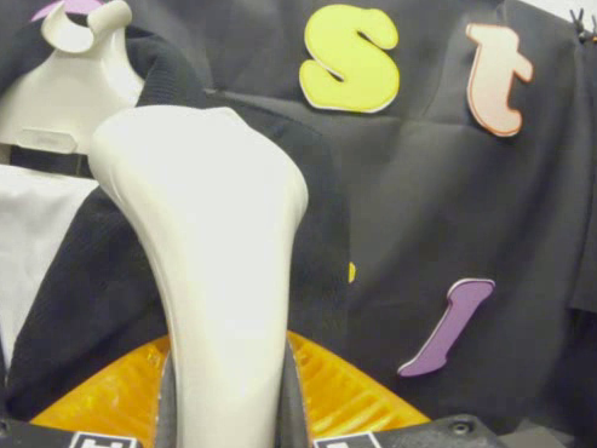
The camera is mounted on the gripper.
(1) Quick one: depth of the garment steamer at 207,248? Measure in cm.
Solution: 12.2 centimeters
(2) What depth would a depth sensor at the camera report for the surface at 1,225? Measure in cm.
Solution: 19.6 centimeters
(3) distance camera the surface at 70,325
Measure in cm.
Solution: 18.7 centimeters
